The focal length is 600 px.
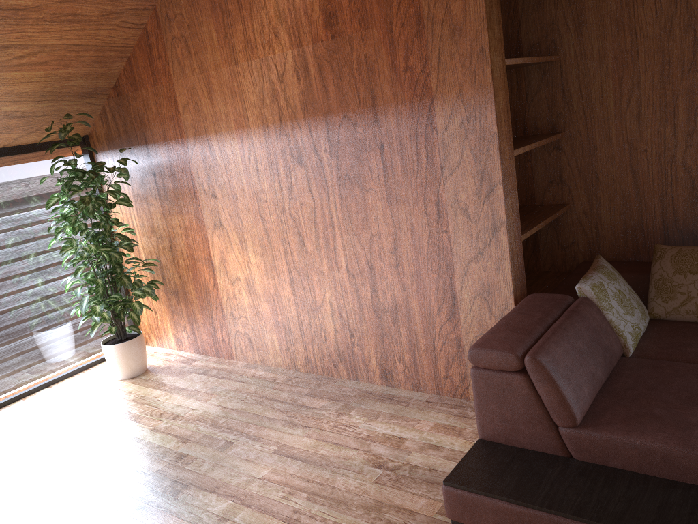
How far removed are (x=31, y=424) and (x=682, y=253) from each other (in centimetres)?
355

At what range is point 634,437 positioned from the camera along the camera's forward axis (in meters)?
1.91

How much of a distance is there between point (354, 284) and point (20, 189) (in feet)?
7.64

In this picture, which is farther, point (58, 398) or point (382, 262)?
point (58, 398)

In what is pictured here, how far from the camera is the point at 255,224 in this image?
136 inches

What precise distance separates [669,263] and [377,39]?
5.40 ft

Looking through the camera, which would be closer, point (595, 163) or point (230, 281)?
point (595, 163)

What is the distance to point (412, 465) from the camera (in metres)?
2.48

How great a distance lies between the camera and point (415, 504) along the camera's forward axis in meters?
2.23

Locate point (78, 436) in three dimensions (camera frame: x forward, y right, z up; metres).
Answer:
(3.22, -1.49, -0.91)

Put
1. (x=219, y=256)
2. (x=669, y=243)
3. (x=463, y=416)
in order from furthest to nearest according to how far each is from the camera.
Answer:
(x=219, y=256) → (x=669, y=243) → (x=463, y=416)

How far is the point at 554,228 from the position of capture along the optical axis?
3.31m

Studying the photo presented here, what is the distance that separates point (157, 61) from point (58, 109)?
75 centimetres

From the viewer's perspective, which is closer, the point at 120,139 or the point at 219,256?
the point at 219,256

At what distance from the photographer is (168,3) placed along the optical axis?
335cm

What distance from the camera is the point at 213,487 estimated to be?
255cm

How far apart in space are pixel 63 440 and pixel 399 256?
80.1 inches

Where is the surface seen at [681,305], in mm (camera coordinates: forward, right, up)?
(2642, 1410, -174)

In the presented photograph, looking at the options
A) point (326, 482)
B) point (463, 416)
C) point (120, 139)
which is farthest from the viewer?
point (120, 139)

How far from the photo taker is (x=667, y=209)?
295cm

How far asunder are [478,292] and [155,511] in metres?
1.64

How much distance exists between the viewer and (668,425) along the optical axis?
192cm

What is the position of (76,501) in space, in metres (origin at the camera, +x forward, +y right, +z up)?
(2.61, -1.22, -1.02)
